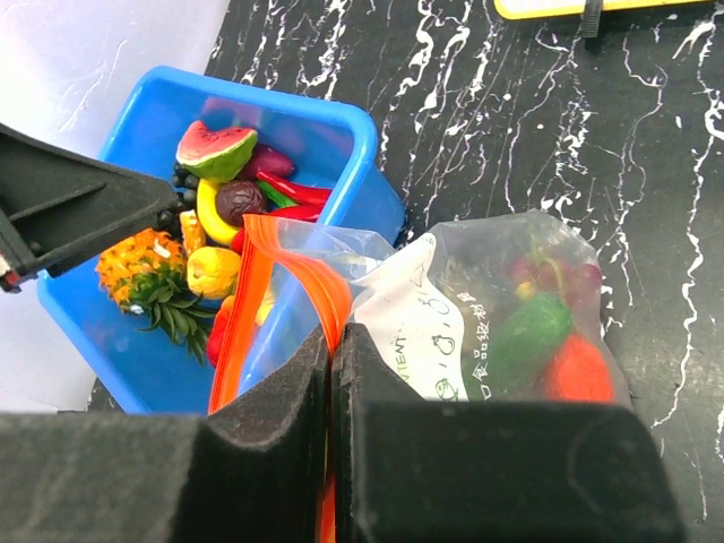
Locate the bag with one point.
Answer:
(425,306)

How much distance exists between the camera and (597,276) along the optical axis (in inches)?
13.93

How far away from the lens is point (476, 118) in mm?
459

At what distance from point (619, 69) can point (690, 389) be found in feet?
0.840

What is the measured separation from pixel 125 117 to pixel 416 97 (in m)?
0.345

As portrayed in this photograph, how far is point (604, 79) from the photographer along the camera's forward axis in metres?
0.402

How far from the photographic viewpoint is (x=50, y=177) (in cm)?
23.2

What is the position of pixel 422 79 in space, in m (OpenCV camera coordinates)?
(0.063, -0.199, 0.511)

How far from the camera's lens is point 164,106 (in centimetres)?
59.1

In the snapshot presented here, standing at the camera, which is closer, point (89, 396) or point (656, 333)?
point (656, 333)

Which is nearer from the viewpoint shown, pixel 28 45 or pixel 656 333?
pixel 656 333

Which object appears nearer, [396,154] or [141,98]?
[396,154]

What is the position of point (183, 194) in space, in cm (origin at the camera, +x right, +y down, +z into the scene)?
(-22.2, -9.7, 61.2)

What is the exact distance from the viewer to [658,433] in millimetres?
311

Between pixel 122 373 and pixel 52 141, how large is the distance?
0.369 metres

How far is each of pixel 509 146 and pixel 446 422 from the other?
43.4cm

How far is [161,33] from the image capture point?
2.368ft

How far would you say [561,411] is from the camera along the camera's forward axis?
1.34 inches
